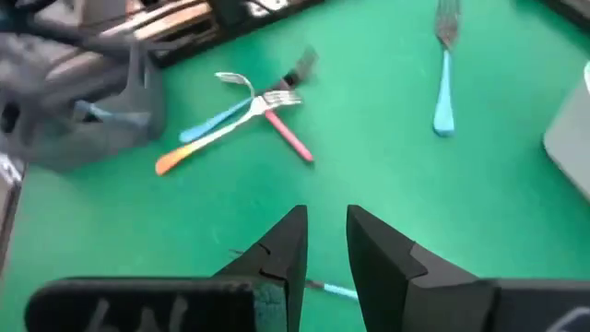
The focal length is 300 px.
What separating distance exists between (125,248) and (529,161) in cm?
43.5

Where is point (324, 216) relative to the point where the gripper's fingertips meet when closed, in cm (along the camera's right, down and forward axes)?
(1.6, 3.0, 19.5)

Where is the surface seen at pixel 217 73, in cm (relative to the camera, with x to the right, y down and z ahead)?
(-12.1, -14.1, 44.1)

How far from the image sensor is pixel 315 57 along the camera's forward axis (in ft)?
1.375

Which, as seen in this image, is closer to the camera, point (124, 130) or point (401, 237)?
point (401, 237)

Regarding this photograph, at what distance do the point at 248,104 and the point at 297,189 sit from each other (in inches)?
5.61

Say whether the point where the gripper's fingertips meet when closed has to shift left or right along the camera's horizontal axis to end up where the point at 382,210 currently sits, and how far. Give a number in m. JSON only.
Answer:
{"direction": "right", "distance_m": 0.072}

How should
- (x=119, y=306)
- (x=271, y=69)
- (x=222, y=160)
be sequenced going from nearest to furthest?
(x=119, y=306)
(x=222, y=160)
(x=271, y=69)

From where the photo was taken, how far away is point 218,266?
30.2cm

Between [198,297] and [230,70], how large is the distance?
44.6 centimetres

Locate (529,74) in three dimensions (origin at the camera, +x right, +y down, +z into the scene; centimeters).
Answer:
(26.2, -10.7, 33.5)

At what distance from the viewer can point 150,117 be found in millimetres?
378

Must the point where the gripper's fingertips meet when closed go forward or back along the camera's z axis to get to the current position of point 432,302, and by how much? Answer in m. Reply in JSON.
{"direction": "back", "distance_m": 0.058}

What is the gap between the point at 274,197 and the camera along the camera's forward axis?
1.074 feet

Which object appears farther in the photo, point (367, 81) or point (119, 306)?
point (367, 81)

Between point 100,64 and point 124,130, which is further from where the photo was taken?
point 100,64

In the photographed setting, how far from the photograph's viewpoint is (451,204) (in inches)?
11.15

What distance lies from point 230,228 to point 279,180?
7.5cm

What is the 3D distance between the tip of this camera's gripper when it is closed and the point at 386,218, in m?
0.198

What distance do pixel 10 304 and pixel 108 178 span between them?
16.7cm

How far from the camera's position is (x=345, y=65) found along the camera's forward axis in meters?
0.400

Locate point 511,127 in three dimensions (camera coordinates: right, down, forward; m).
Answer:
(0.222, -0.042, 0.308)

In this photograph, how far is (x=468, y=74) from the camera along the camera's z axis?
1.157 feet

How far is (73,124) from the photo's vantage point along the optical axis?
0.433 metres

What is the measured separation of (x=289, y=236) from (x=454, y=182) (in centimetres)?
26.6

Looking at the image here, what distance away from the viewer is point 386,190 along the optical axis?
0.997 ft

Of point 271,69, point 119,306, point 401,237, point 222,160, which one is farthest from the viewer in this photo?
point 271,69
